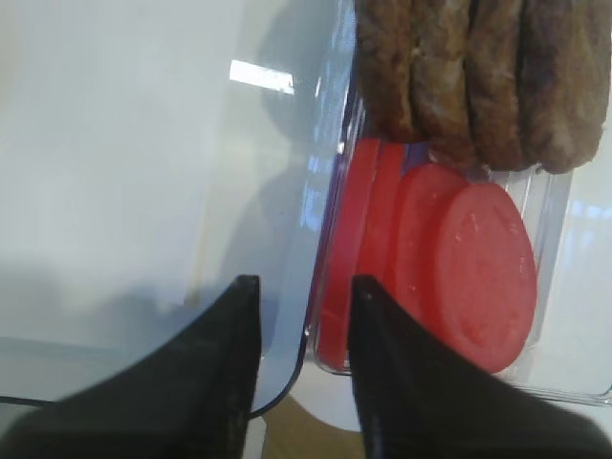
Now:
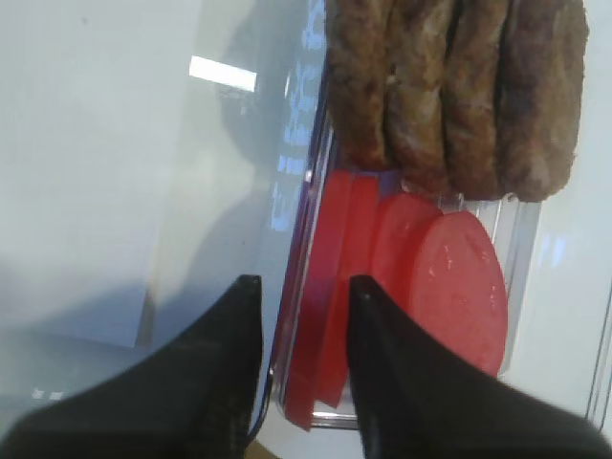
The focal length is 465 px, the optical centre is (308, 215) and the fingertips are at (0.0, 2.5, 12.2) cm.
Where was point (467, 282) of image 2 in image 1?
[494, 250]
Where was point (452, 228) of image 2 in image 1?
[480, 198]
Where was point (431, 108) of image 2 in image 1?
[454, 77]
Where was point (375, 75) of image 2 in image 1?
[400, 46]
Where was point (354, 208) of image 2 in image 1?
[382, 171]
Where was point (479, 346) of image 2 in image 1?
[507, 313]
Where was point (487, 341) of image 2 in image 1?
[515, 309]
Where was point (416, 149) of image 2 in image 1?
[441, 117]
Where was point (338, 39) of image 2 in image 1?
[365, 14]
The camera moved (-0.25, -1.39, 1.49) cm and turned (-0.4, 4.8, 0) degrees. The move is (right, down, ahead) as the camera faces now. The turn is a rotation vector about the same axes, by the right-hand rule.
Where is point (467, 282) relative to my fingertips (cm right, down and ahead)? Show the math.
Match in image 1: (494, 250)
Lens distortion: small
With the camera's turn undone = (494, 250) rotated by (0.4, -4.8, 0) degrees = (450, 246)
Shift in y = 246 - 282 = -36 px
Pixels from centre = 246 - 215 = 31 px
Depth = (focal length * move down - pixels from centre * move ahead) / shift = (465 * (-1.39) - 31 * 1.49) / (-36) = (-646.35 - 46.19) / (-36) = -692.54 / (-36) = 19.2 cm
Right of the camera = (x - centre x) * depth / focal length = (467 - 308) * 19.2 / 465 = 6.6 cm
Down from the camera = (y - centre y) * depth / focal length = (282 - 215) * 19.2 / 465 = 2.8 cm
Offset = (right, down, depth) - fingertips = (6.6, 2.8, 19.2) - (0.0, 2.5, 12.2) = (6.6, 0.3, 7.0) cm
Between the fingers? no
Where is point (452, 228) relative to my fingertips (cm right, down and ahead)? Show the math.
Match in image 1: (480, 198)
Lens distortion: small
With the camera's turn undone = (480, 198) rotated by (0.4, -4.8, 0) degrees = (437, 195)
Shift in y = 195 - 228 = -33 px
Pixels from centre = 195 - 215 = -20 px
Depth = (focal length * move down - pixels from centre * move ahead) / shift = (465 * (-1.39) - (-20) * 1.49) / (-33) = (-646.35 - (-29.8)) / (-33) = -616.55 / (-33) = 18.7 cm
Right of the camera = (x - centre x) * depth / focal length = (452 - 308) * 18.7 / 465 = 5.8 cm
Down from the camera = (y - centre y) * depth / focal length = (228 - 215) * 18.7 / 465 = 0.5 cm
Offset = (right, down, depth) - fingertips = (5.8, 0.5, 18.7) - (0.0, 2.5, 12.2) = (5.8, -2.0, 6.5) cm
Between the fingers? no
